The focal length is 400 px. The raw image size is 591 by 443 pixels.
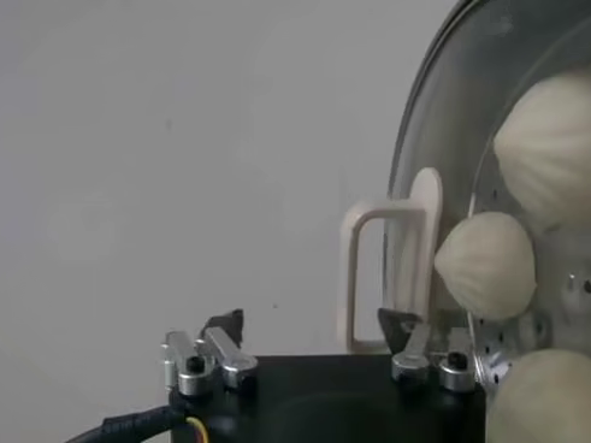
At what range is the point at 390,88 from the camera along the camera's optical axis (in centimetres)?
48.6

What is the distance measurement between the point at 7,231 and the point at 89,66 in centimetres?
24.0

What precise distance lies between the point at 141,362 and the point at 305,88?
1.363 feet

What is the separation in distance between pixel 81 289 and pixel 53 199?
0.123 metres

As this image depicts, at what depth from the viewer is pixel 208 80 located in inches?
19.01

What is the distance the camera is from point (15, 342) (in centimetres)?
53.0

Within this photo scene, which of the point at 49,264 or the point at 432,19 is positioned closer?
the point at 432,19

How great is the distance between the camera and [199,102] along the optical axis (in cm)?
48.7

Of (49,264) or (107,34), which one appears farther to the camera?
(49,264)

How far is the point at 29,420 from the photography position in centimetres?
54.0

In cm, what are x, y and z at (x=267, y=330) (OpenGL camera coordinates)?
(-3.6, -14.3, -51.9)

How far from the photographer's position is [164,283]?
512 mm

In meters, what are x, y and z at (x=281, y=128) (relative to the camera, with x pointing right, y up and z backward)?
(-0.018, 0.115, -0.491)

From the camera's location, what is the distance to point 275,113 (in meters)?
0.489

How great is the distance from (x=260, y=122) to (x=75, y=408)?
461 millimetres

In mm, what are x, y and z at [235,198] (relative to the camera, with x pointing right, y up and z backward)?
(-76, 30, -500)

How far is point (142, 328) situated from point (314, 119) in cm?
35.1

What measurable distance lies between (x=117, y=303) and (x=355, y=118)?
15.37 inches

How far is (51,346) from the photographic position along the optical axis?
1.737 feet

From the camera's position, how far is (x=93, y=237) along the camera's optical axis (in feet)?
1.679
